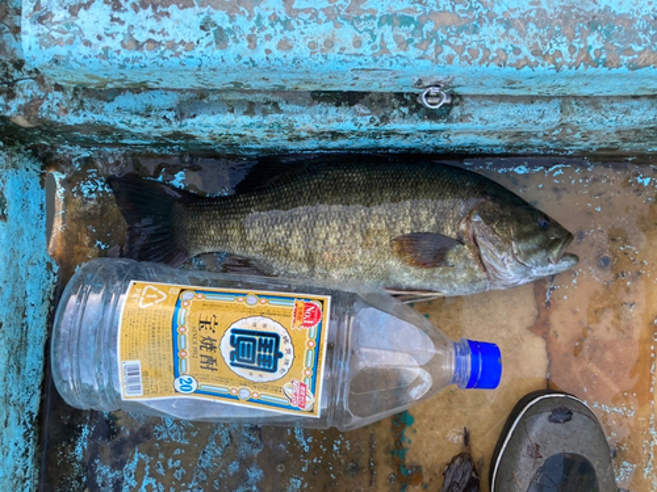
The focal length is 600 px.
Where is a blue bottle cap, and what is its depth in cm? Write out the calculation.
Pixel: (484, 365)
Edges: (484, 341), (485, 389)
Size in the image = √((485 − 484)² + (389 − 341)²) = 48 px
True size ≈ 3.5 cm
Distance from the camera = focal length × true size ÷ size in the image = 600 × 3.5 ÷ 48 = 43.8 cm
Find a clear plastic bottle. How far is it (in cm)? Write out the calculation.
Pixel: (351, 349)
Edges: (55, 333), (501, 369)
Size in the image = √((501 − 55)² + (369 − 333)²) = 447 px
True size ≈ 37.0 cm
Distance from the camera = focal length × true size ÷ size in the image = 600 × 37.0 ÷ 447 = 49.7 cm
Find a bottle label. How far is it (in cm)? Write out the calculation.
Pixel: (224, 347)
Edges: (118, 336), (323, 354)
Size in the image = √((323 − 118)² + (354 − 336)²) = 206 px
True size ≈ 15.3 cm
Distance from the camera = focal length × true size ÷ size in the image = 600 × 15.3 ÷ 206 = 44.6 cm
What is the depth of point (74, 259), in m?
0.55
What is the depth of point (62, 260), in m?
0.55
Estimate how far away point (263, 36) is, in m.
0.38
